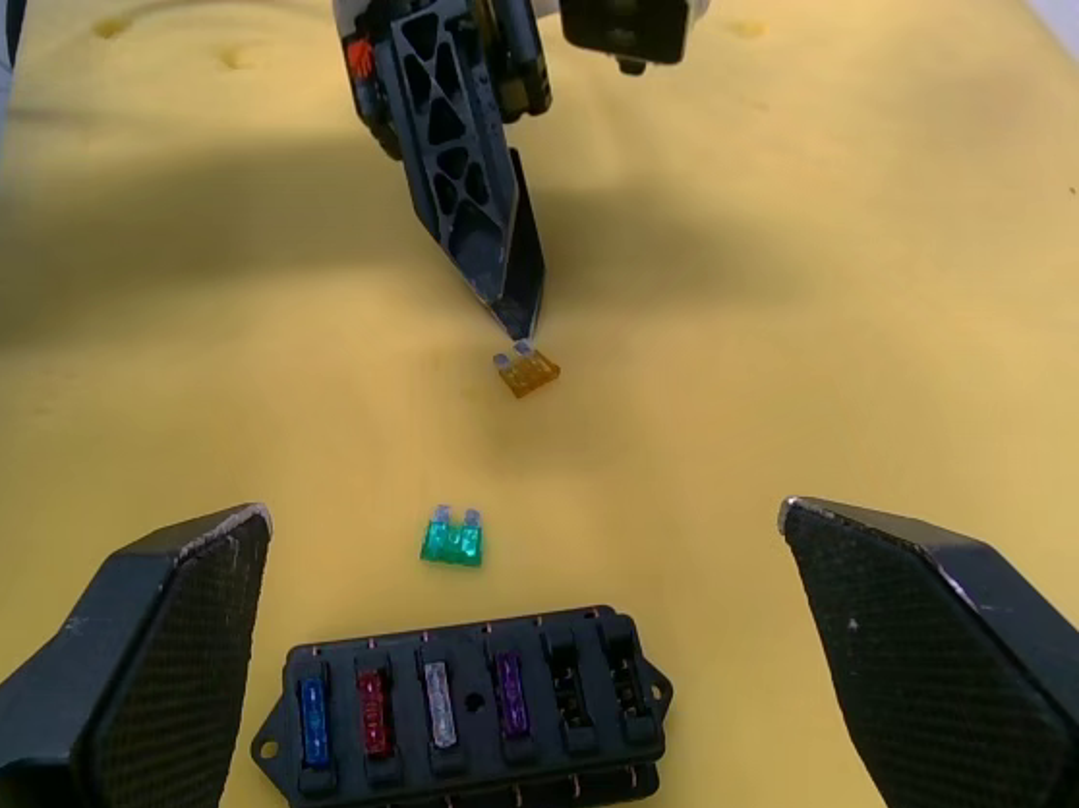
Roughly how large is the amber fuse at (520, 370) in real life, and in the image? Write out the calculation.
True size ≈ 1.8 cm
Edge pixels: (504, 380), (546, 356)
Size in pixels = √((546 - 504)² + (380 - 356)²) = 48 px
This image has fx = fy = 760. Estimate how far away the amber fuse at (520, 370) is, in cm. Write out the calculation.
Distance from the camera = focal length × true size / size in pixels = 760 × 1.8 / 48 = 28.5 cm
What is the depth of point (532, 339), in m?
0.276
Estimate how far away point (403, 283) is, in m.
0.282
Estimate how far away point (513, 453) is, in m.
0.252
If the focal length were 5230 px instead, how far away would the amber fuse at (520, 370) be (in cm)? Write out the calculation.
Distance from the camera = focal length × true size / size in pixels = 5230 × 1.8 / 48 = 196.1 cm
